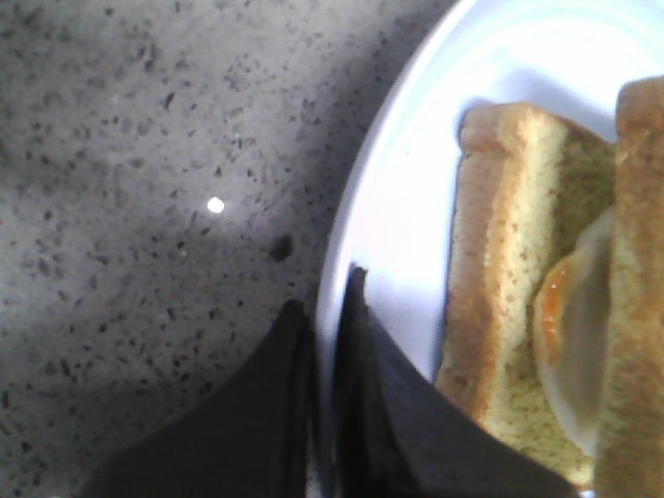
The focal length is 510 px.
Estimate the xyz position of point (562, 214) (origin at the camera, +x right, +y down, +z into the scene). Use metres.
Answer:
(0.066, -0.003, 0.148)

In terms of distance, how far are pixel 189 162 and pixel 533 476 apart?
10.0 cm

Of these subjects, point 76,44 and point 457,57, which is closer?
point 76,44

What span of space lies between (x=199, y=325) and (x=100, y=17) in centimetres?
7.6

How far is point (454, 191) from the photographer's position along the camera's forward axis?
0.158 m

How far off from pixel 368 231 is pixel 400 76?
0.143ft

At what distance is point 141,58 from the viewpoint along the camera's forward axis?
0.121 m

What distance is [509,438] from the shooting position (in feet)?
0.477

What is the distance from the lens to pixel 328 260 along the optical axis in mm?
109

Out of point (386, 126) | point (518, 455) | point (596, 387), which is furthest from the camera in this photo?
point (596, 387)

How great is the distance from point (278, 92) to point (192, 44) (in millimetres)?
24

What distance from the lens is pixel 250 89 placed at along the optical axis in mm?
133

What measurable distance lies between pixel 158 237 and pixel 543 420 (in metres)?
0.120

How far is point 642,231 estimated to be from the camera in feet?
0.402

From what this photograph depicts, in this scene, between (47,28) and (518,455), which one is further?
(47,28)

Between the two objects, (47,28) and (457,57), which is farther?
(457,57)

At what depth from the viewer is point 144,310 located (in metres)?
0.124

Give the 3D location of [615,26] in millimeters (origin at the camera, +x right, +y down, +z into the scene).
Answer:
(97, -68, 175)

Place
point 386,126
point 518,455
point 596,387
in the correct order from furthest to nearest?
point 596,387
point 386,126
point 518,455

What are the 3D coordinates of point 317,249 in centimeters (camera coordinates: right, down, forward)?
(-0.4, 0.7, 14.5)

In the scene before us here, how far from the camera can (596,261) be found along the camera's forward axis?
14.5 cm

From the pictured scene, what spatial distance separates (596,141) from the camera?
15.2 centimetres

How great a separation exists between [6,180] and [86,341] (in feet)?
0.130
